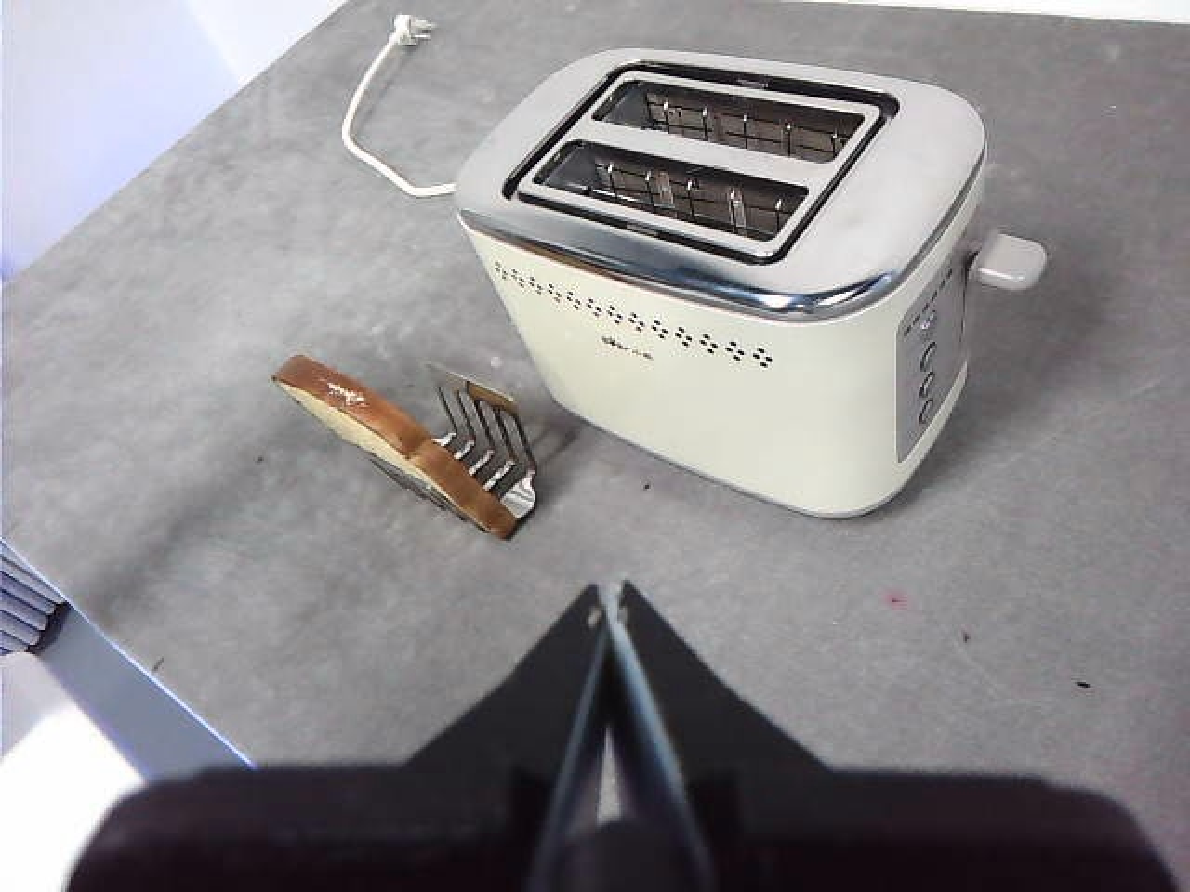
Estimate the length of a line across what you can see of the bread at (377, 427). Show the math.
True span ≈ 15.2 cm
Edge pixels: (283, 366), (510, 513)
Span in the image = √((510 − 283)² + (513 − 366)²) = 270 px
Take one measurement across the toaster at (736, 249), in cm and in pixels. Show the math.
True span ≈ 22.3 cm
Edge pixels: (639, 444), (827, 68)
Span in the image = √((827 − 639)² + (444 − 68)²) = 420 px
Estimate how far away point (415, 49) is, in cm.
95.0
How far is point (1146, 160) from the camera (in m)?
0.565
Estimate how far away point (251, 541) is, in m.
0.580
